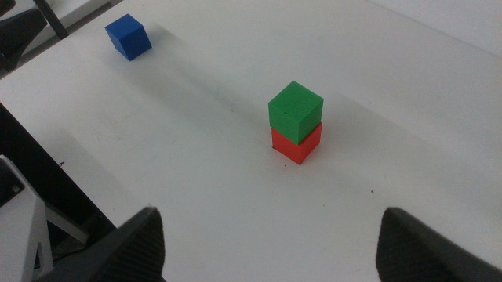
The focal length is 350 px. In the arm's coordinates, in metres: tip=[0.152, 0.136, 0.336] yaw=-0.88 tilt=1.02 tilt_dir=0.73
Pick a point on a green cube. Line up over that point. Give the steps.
Green cube: pixel (295, 106)
Where the gripper would land: below the image
Error right in the image ≈ 0.035 m
Error up in the image ≈ 0.254 m
Image right, in the arm's axes = (cos(yaw), sin(yaw)) = (cos(-0.88), sin(-0.88)) = (0.637, -0.771)
Image up, in the arm's axes = (-sin(yaw), cos(yaw)) = (0.771, 0.637)
Move = error right × image right + error up × image up = 0.035 × (0.637, -0.771) + 0.254 × (0.771, 0.637) = (0.218, 0.135) m
Goal = tip + move = (0.152, 0.136) + (0.218, 0.135) = (0.370, 0.271) m
Distance to move = √(0.218² + 0.135²) = 0.256 m
Lined up before the move (within 0.02 m)? 0.256 ≥ 0.02, so no
